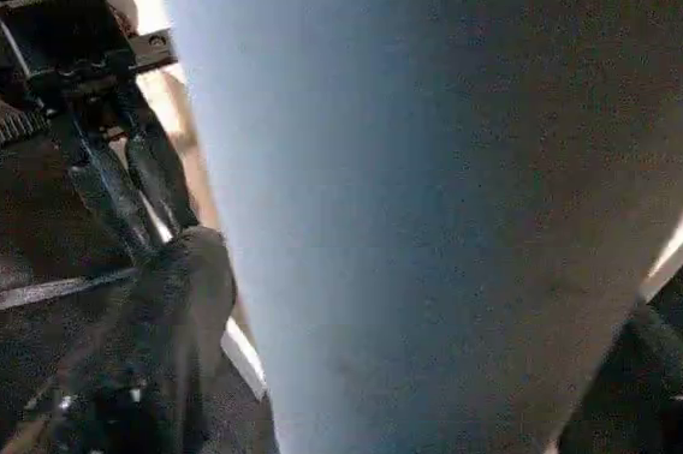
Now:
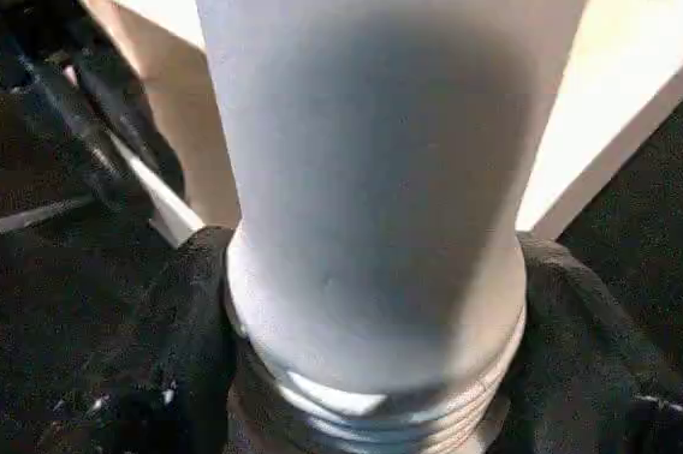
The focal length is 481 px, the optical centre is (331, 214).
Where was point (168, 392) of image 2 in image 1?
on the gripper
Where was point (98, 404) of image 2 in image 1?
on the gripper
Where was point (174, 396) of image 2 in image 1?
on the gripper
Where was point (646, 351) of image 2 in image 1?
on the gripper
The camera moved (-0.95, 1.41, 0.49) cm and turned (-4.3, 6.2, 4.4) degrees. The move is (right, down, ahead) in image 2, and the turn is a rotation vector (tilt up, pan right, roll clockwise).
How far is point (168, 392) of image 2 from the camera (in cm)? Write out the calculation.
Same point in image 1: it moves with the camera, so can't triangulate
Depth by eye ≈ 6.1 cm
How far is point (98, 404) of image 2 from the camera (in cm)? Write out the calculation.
Same point in image 1: it moves with the camera, so can't triangulate
Depth by eye ≈ 5.8 cm
